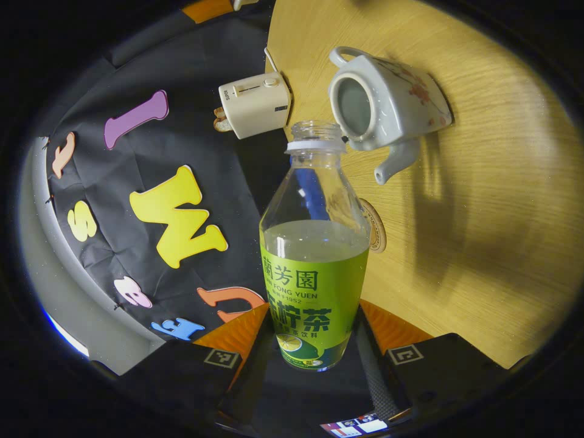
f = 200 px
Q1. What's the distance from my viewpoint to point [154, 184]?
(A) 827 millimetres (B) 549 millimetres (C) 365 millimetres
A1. B

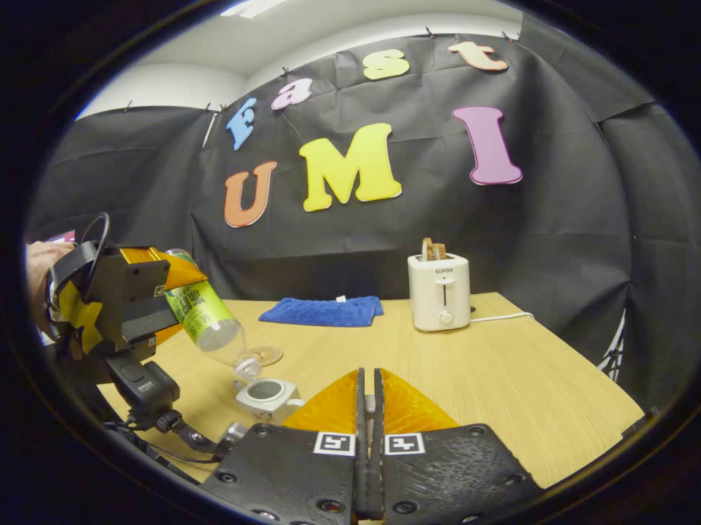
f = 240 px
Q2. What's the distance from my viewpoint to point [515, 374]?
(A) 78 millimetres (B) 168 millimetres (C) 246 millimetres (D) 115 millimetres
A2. C

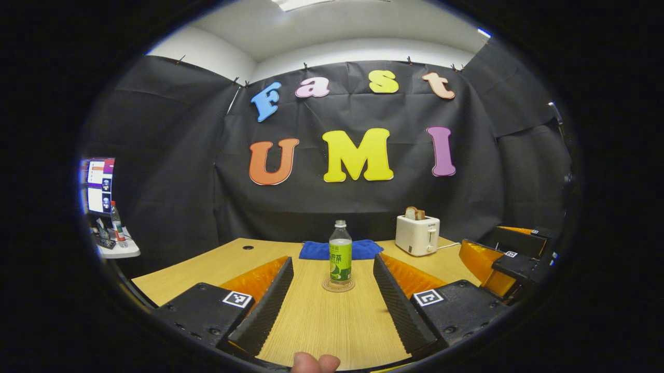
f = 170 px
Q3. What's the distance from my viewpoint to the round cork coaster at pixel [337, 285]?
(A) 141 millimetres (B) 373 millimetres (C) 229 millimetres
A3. B

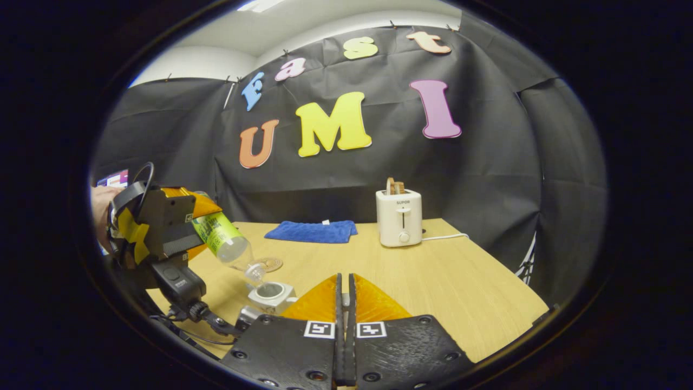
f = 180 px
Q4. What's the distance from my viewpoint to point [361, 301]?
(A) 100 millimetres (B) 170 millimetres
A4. A

